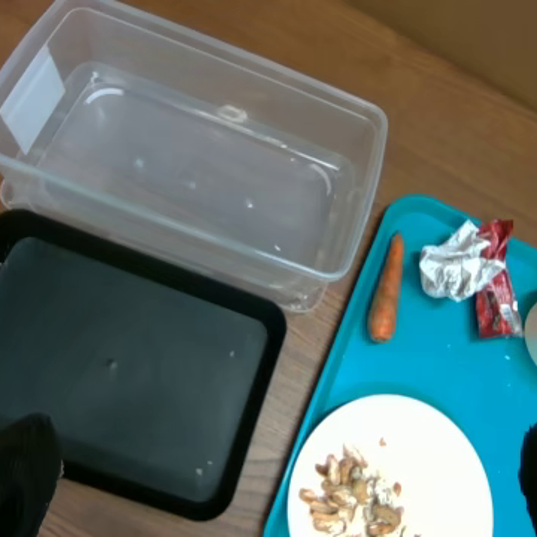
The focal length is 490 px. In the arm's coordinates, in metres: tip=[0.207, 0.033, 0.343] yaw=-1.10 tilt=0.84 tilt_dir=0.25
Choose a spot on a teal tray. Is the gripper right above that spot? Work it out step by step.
Teal tray: pixel (475, 378)
Going straight down, the gripper lands at: (194, 447)
Offset right in the picture ~ 0.278 m
Offset up in the picture ~ 0.070 m
Picture right, in the arm's axes = (cos(yaw), sin(yaw)) = (cos(-1.10), sin(-1.10)) = (0.454, -0.891)
Picture up, in the arm's axes = (-sin(yaw), cos(yaw)) = (0.891, 0.454)
Move = offset right * picture right + offset up * picture up = 0.278 * (0.454, -0.891) + 0.070 * (0.891, 0.454) = (0.189, -0.216) m
Goal = tip + move = (0.207, 0.033) + (0.189, -0.216) = (0.396, -0.183) m
Length of the move = sqrt(0.189**2 + (-0.216)**2) = 0.287 m
Lined up (within 0.02 m)? 0.287 >= 0.02, so no
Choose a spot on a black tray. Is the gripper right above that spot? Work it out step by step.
Black tray: pixel (84, 334)
Going straight down, the gripper lands at: (194, 447)
Offset right in the picture ~ -0.102 m
Offset up in the picture ~ 0.092 m
Picture right, in the arm's axes = (cos(yaw), sin(yaw)) = (cos(-1.10), sin(-1.10)) = (0.454, -0.891)
Picture up, in the arm's axes = (-sin(yaw), cos(yaw)) = (0.891, 0.454)
Move = offset right * picture right + offset up * picture up = -0.102 * (0.454, -0.891) + 0.092 * (0.891, 0.454) = (0.036, 0.133) m
Goal = tip + move = (0.207, 0.033) + (0.036, 0.133) = (0.243, 0.166) m
Length of the move = sqrt(0.036**2 + 0.133**2) = 0.138 m
Lined up (within 0.02 m)? 0.138 >= 0.02, so no
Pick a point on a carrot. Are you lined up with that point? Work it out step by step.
Carrot: pixel (382, 321)
Going straight down, the gripper lands at: (194, 447)
Offset right in the picture ~ 0.169 m
Offset up in the picture ~ 0.117 m
Picture right, in the arm's axes = (cos(yaw), sin(yaw)) = (cos(-1.10), sin(-1.10)) = (0.454, -0.891)
Picture up, in the arm's axes = (-sin(yaw), cos(yaw)) = (0.891, 0.454)
Move = offset right * picture right + offset up * picture up = 0.169 * (0.454, -0.891) + 0.117 * (0.891, 0.454) = (0.181, -0.097) m
Goal = tip + move = (0.207, 0.033) + (0.181, -0.097) = (0.388, -0.064) m
Length of the move = sqrt(0.181**2 + (-0.097)**2) = 0.205 m
Lined up (within 0.02 m)? 0.205 >= 0.02, so no
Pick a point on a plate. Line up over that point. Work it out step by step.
Plate: pixel (425, 457)
Going straight down, the gripper lands at: (194, 447)
Offset right in the picture ~ 0.214 m
Offset up in the picture ~ -0.006 m
Picture right, in the arm's axes = (cos(yaw), sin(yaw)) = (cos(-1.10), sin(-1.10)) = (0.454, -0.891)
Picture up, in the arm's axes = (-sin(yaw), cos(yaw)) = (0.891, 0.454)
Move = offset right * picture right + offset up * picture up = 0.214 * (0.454, -0.891) + (-0.006) * (0.891, 0.454) = (0.092, -0.193) m
Goal = tip + move = (0.207, 0.033) + (0.092, -0.193) = (0.299, -0.160) m
Length of the move = sqrt(0.092**2 + (-0.193)**2) = 0.214 m
Lined up already (within 0.02 m)? 0.214 >= 0.02, so no
